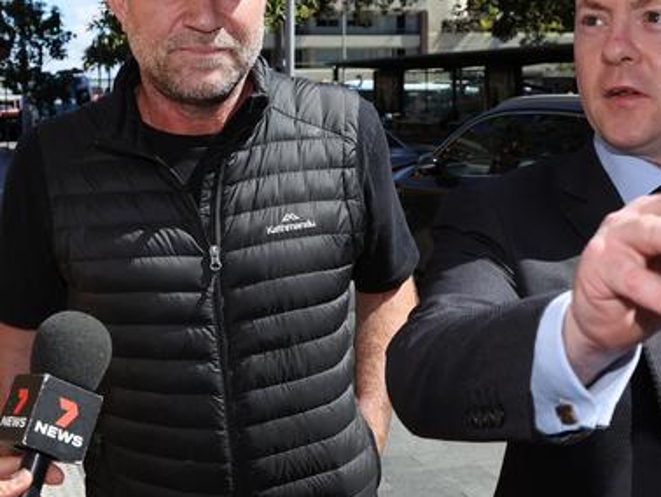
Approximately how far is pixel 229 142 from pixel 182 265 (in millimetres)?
284

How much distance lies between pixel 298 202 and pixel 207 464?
22.0 inches

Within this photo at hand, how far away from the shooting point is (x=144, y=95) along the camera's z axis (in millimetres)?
2404

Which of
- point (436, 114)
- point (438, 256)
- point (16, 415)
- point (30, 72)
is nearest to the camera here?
point (16, 415)

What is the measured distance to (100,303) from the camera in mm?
2215

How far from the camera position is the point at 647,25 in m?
1.63

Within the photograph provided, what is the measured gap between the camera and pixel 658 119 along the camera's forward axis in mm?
1654

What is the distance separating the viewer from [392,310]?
2.55m

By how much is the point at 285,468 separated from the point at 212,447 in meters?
0.16

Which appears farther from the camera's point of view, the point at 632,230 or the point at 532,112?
the point at 532,112

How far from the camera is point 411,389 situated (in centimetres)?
153

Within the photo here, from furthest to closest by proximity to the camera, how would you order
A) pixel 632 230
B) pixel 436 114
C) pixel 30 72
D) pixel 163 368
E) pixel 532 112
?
1. pixel 30 72
2. pixel 436 114
3. pixel 532 112
4. pixel 163 368
5. pixel 632 230

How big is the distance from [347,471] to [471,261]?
0.71 m

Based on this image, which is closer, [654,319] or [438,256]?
[654,319]

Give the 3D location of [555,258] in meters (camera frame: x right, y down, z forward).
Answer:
(0.35, 0.01, 1.73)

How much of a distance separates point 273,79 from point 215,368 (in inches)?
26.5

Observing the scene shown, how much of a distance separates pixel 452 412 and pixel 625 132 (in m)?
0.53

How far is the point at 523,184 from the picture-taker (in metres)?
1.83

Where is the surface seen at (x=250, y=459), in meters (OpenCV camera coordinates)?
(-0.16, 0.41, 2.18)

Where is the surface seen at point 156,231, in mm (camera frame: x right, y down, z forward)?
(-348, -33, 2220)

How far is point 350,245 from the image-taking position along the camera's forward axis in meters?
2.38

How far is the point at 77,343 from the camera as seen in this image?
157cm

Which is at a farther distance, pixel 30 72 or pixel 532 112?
pixel 30 72
